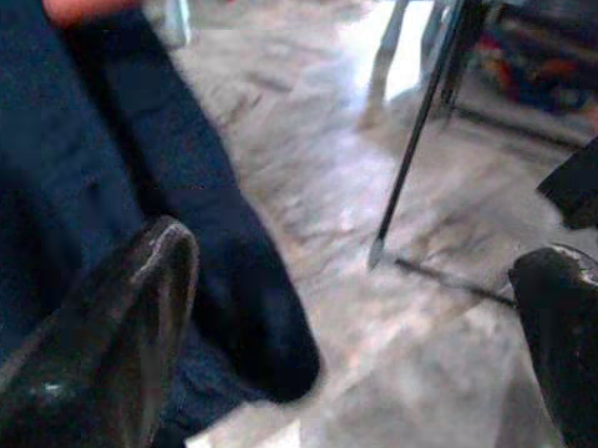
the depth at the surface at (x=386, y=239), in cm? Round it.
114 cm

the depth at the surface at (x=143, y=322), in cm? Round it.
7 cm

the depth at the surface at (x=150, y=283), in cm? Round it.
8 cm

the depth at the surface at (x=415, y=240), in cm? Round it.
115 cm

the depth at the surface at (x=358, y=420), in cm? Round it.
81 cm

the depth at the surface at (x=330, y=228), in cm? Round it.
115 cm

